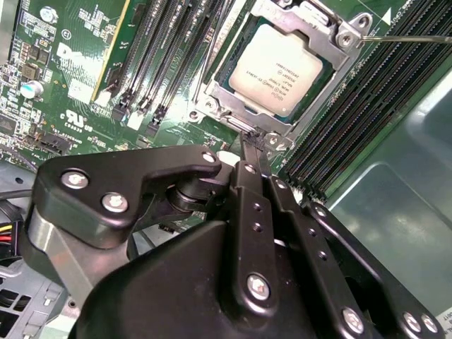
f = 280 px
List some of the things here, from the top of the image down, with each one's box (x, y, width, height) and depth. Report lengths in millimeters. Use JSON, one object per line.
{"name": "black RAM slot", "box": [284, 0, 168, 195], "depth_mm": 164}
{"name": "green motherboard", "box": [0, 0, 452, 198], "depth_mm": 164}
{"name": "black RAM slot", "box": [109, 0, 60, 96], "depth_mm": 147}
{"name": "metal CPU socket bracket", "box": [196, 0, 176, 159], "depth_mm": 152}

